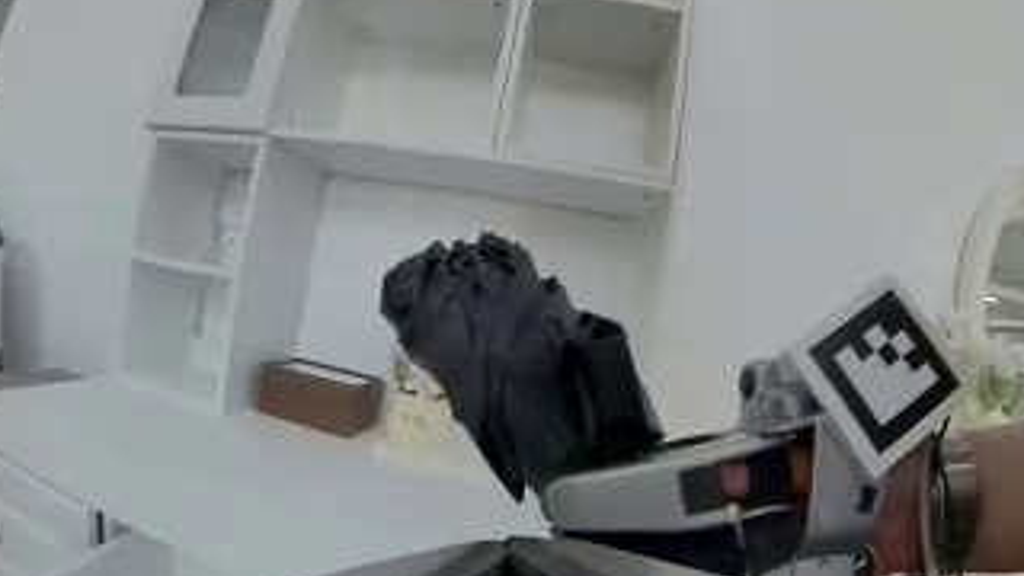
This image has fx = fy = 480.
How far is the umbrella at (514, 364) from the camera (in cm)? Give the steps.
True span ~ 7.9 cm
Edge pixels: (451, 411), (588, 311)
Span in the image = sqrt((588 - 451)**2 + (411 - 311)**2) = 170 px
Depth = focal length * true span / span in the image = 480 * 7.9 / 170 = 22.3 cm
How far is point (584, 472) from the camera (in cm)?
19.2
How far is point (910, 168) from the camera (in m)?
0.89
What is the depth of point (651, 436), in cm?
19.5
